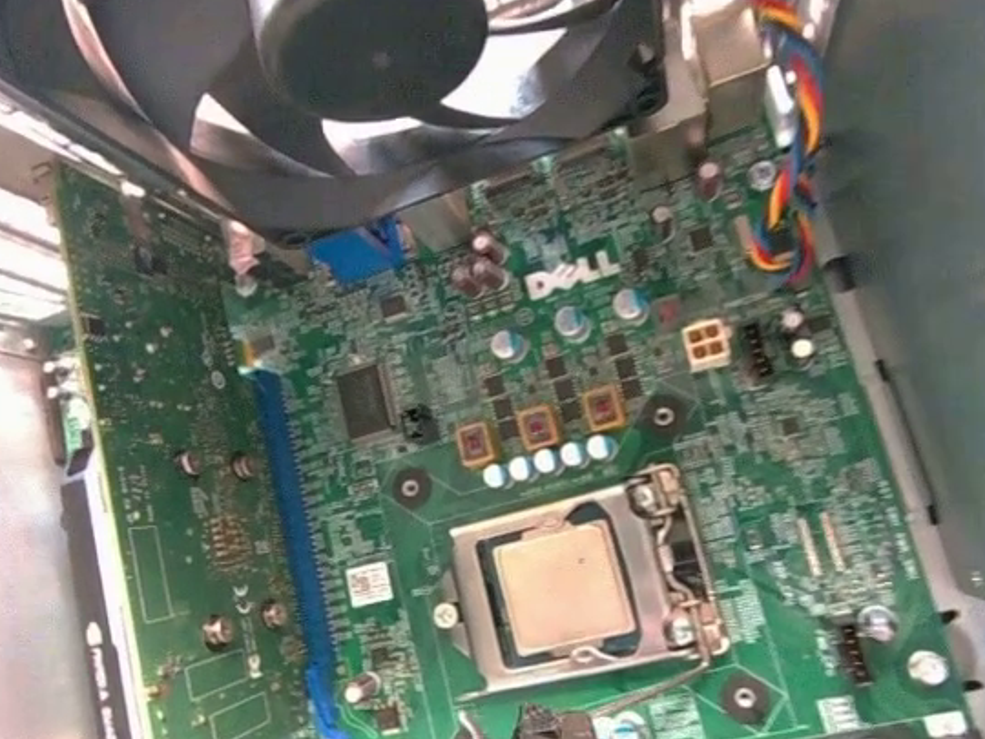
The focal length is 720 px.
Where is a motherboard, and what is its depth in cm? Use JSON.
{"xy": [564, 466], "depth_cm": 20.0}
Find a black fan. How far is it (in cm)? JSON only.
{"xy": [301, 64], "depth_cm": 11.4}
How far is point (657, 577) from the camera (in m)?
0.188
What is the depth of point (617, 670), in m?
0.193
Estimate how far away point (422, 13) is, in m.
0.111
